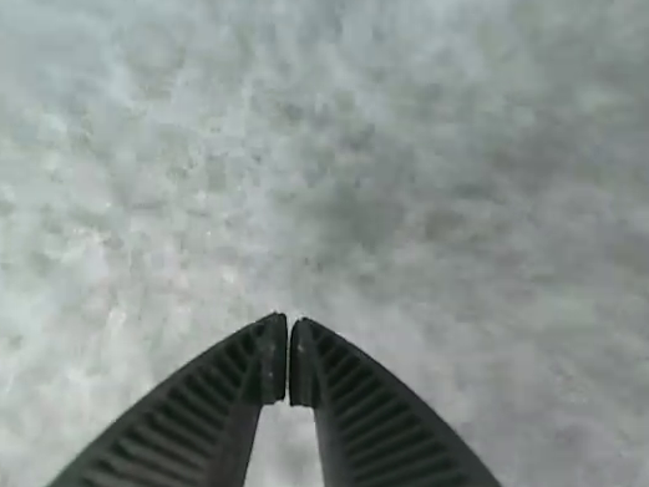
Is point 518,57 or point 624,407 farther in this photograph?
point 624,407

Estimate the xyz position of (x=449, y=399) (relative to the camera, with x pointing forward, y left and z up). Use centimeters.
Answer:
(14.2, -3.1, -3.9)

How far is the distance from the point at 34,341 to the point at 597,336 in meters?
0.136

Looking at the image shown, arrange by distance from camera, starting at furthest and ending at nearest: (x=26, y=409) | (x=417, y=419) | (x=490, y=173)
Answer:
(x=26, y=409) → (x=490, y=173) → (x=417, y=419)

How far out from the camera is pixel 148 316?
133mm

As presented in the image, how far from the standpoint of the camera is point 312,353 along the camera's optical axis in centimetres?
11.2

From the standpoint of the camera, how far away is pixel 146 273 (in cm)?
12.9

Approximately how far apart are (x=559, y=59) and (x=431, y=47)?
2.6 centimetres

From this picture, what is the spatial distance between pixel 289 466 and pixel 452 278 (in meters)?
0.067

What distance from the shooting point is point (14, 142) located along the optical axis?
118 mm

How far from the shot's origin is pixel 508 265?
5.07 inches

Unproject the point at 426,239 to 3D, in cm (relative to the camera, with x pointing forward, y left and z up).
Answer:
(12.6, -2.3, 0.1)

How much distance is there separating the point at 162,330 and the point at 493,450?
0.297ft

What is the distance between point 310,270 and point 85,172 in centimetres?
5.3

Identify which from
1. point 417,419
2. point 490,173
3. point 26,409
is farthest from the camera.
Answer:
point 26,409

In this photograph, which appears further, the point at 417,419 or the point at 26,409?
the point at 26,409

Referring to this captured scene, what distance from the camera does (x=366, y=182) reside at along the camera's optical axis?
0.398 feet

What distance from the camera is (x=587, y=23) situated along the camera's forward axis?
0.358ft

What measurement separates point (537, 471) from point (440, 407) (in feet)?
0.112

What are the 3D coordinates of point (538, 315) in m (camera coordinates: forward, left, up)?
(0.133, -0.051, -0.017)

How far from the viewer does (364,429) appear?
0.094 m

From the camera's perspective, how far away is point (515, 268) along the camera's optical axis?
0.129m
